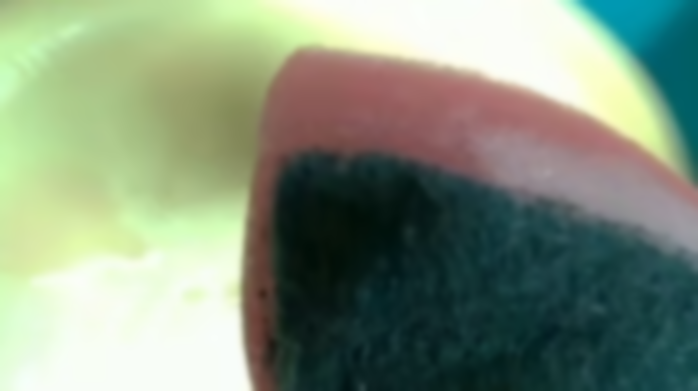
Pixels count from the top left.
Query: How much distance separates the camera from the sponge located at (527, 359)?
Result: Approximately 0.074 m.
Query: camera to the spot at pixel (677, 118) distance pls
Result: Approximately 0.170 m.
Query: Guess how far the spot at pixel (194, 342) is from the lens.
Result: Approximately 0.158 m.
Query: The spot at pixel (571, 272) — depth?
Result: Approximately 0.075 m.
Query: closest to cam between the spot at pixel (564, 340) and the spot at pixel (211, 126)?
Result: The spot at pixel (564, 340).
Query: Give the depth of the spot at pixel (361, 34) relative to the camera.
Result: Approximately 0.144 m.
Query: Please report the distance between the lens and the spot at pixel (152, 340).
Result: Approximately 0.156 m.
